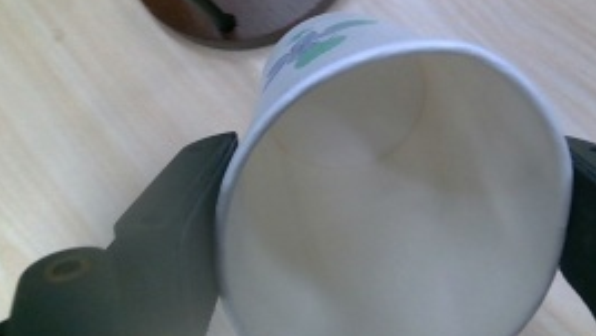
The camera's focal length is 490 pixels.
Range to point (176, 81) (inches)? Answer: 8.7 in from the camera.
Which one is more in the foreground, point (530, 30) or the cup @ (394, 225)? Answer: I'd say the cup @ (394, 225).
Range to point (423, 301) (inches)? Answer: Roughly 4.0 in from the viewpoint.
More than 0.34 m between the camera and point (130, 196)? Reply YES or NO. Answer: NO
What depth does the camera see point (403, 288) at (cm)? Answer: Estimated at 10.8 cm.
